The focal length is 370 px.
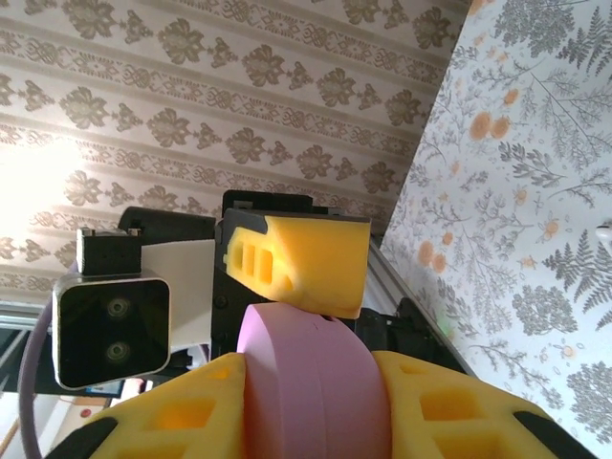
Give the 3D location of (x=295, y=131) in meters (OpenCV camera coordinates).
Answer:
(-0.026, -0.181, 0.692)

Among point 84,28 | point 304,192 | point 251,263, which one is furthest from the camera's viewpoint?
point 304,192

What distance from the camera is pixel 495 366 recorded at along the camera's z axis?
42.0 centimetres

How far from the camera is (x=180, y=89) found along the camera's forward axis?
62.7 centimetres

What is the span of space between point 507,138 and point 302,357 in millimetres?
483

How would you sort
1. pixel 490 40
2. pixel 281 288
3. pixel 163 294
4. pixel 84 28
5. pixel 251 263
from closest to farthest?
pixel 281 288 → pixel 251 263 → pixel 163 294 → pixel 490 40 → pixel 84 28

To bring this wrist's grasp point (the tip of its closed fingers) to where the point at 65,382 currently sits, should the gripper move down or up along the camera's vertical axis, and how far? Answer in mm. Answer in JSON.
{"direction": "down", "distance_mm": 22}

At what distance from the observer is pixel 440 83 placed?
703 mm

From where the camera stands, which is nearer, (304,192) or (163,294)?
(163,294)

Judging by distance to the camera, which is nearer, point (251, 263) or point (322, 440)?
point (322, 440)

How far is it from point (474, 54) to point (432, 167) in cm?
17.6

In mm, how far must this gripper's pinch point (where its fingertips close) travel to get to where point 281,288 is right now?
24

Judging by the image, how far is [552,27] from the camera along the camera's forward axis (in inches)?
16.80

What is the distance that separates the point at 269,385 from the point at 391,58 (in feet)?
2.308

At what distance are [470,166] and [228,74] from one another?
0.420 m

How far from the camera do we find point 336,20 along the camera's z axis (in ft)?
2.059

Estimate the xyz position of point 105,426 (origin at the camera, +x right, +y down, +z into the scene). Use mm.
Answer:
(-33, 32, 60)

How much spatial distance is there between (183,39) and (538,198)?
1.850 ft

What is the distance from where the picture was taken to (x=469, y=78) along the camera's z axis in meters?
0.556

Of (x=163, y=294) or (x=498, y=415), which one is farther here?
(x=163, y=294)

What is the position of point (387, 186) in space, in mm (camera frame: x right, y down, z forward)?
(163, -87, 772)

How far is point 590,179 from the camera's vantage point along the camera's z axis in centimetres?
35.2

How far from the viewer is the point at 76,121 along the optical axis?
61.8 centimetres

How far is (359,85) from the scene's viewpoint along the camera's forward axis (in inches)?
26.72

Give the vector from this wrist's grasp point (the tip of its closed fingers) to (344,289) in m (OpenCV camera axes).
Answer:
(0.009, -0.019, 0.009)

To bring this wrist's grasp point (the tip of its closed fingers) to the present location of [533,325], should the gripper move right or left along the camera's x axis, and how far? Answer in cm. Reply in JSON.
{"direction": "right", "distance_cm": 23.1}

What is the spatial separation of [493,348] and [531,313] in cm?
6.6
